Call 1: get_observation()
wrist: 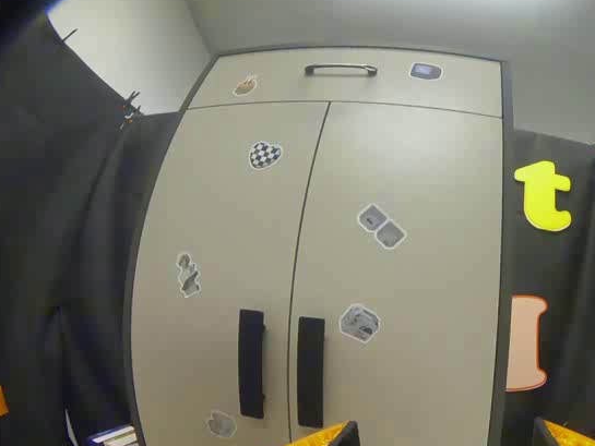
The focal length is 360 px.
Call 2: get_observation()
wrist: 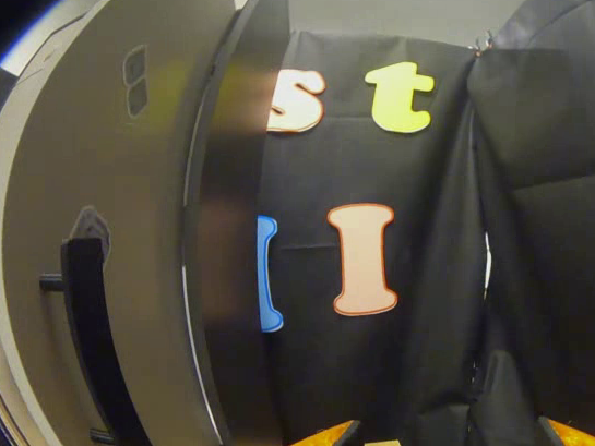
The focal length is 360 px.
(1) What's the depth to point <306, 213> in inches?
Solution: 31.4 in
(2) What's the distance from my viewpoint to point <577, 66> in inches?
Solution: 14.9 in
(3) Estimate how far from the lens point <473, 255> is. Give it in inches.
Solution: 29.4 in
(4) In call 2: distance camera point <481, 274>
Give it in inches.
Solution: 28.8 in
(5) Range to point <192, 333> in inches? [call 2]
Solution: 12.5 in
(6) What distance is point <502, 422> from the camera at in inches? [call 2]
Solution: 22.2 in
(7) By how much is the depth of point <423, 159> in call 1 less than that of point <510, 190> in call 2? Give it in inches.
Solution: 7.5 in
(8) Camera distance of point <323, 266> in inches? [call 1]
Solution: 14.6 in
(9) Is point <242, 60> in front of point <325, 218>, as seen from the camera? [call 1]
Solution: no
